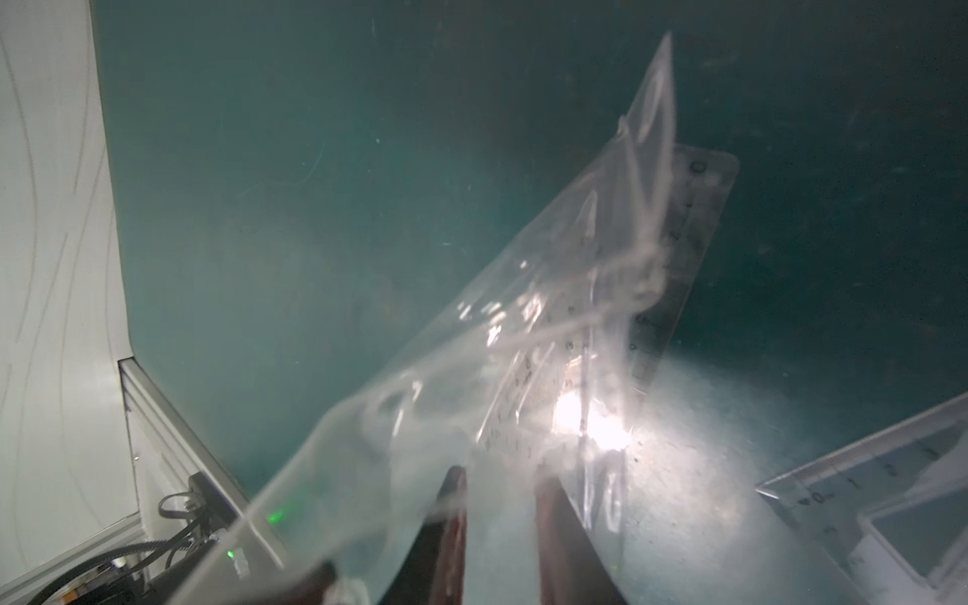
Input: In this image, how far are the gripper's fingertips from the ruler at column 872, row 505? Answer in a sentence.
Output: The gap is 0.115 m.
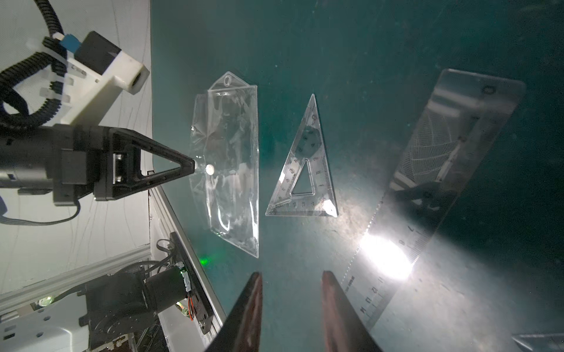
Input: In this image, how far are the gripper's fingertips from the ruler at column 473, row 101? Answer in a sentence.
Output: The gap is 0.117 m.
